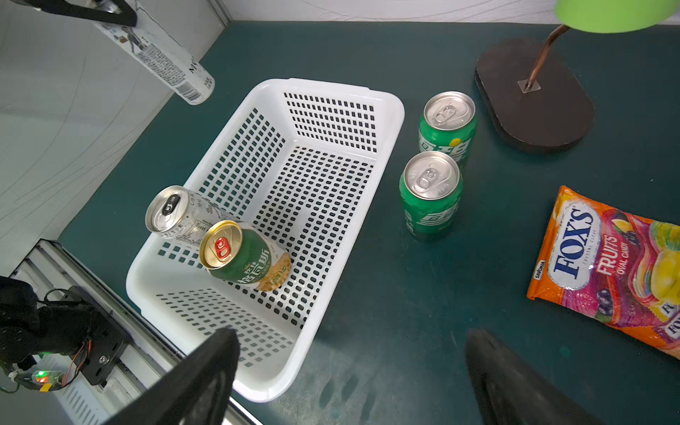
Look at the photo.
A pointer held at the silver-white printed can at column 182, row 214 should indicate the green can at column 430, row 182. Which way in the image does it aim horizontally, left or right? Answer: right
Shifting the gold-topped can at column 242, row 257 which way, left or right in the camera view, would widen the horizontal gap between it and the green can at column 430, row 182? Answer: left
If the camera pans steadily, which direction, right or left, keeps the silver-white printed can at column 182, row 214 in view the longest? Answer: left
